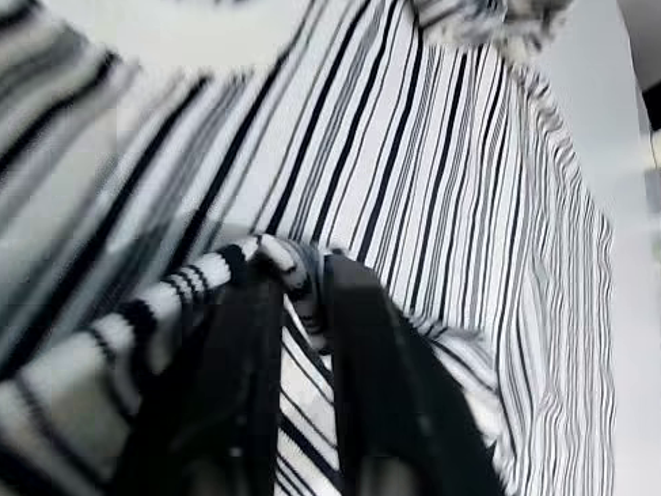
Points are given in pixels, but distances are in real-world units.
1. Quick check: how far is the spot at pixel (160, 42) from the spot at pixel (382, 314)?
8.1 cm
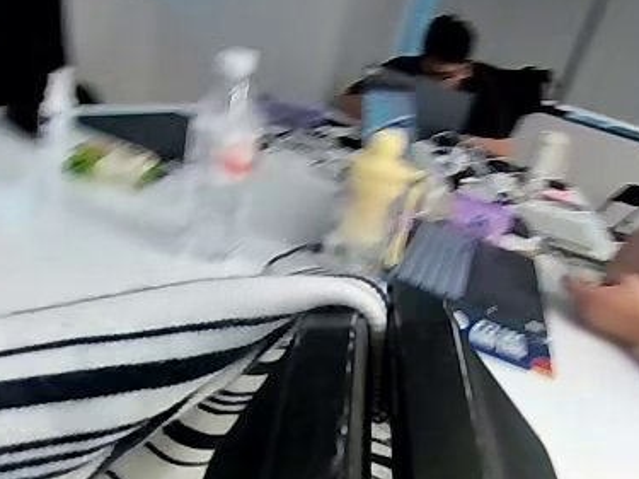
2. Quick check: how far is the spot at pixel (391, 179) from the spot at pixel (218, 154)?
19.4 cm
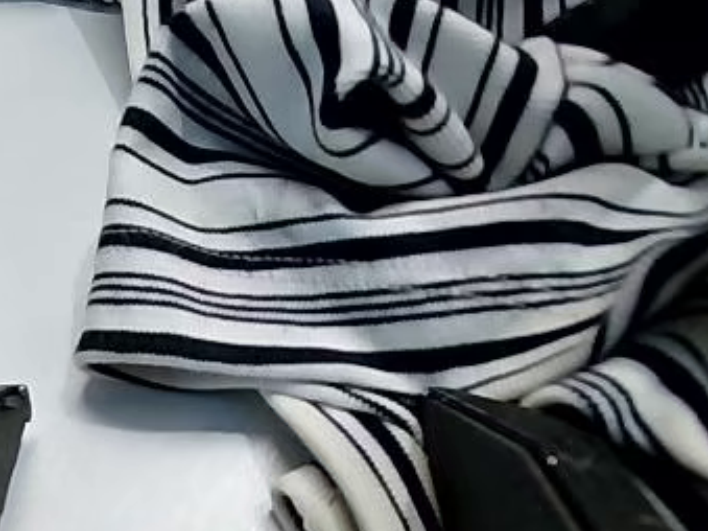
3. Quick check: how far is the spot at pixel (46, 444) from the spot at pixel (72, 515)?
1.4 cm
